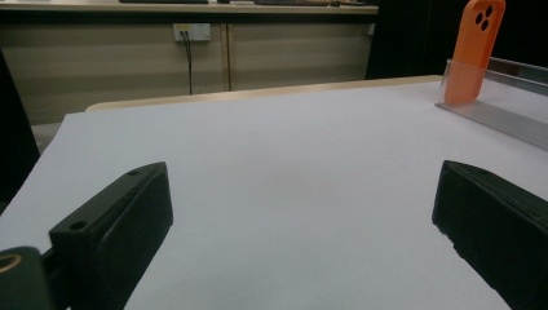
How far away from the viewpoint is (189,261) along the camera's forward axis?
0.624ft

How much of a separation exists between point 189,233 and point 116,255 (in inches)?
6.06

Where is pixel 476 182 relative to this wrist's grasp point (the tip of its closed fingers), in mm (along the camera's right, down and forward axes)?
(46, 0, -36)

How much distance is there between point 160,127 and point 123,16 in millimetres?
1160

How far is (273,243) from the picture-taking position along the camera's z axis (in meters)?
0.206

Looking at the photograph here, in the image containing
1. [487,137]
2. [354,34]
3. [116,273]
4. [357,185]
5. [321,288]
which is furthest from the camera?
[354,34]

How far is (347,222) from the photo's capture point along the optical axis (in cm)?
22.6

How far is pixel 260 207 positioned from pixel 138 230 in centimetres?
16.9

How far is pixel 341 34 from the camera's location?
5.642 feet

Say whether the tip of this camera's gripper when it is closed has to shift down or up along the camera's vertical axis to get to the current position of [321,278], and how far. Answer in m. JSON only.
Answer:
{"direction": "down", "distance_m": 0.073}

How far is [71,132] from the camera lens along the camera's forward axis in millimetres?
345

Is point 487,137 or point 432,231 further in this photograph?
point 487,137

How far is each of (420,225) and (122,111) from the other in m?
0.397

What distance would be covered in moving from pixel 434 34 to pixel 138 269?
5.070 ft

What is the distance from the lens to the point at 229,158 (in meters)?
0.306

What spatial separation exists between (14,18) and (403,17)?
1.659 m

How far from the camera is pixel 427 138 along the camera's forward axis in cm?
35.8

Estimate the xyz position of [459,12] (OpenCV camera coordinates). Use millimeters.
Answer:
(767, -594, 1153)

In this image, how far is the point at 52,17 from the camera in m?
1.136

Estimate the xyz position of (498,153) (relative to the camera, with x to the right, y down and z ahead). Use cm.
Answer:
(26.8, -0.3, 33.3)

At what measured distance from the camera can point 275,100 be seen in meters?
0.460

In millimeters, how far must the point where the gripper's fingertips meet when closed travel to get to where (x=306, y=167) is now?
181

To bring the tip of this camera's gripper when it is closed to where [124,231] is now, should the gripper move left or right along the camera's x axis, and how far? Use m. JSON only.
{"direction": "left", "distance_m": 0.046}

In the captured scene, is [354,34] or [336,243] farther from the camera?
[354,34]

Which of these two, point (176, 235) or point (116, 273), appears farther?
point (176, 235)

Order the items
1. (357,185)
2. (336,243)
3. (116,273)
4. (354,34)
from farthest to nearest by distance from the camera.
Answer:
(354,34) > (357,185) > (336,243) > (116,273)

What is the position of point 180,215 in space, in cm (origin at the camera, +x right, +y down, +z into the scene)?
(-7.7, 4.9, 22.8)
